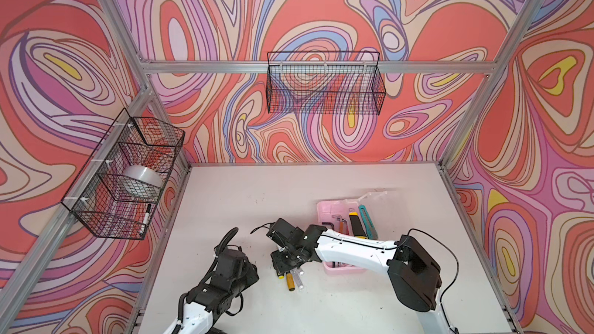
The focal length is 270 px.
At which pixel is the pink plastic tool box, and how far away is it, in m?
(338, 215), 1.030 m
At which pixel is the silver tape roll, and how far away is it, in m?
(142, 177), 0.745 m
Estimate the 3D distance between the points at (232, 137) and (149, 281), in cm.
63.5
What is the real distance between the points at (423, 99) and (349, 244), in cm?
76.3
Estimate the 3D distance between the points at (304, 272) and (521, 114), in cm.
84.5
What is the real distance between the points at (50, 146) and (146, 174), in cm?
20.1
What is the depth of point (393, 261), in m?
0.50
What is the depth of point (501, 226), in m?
0.94
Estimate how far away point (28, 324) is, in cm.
54.6
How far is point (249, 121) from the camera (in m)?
1.12
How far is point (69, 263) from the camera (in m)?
0.65
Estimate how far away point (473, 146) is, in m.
1.08
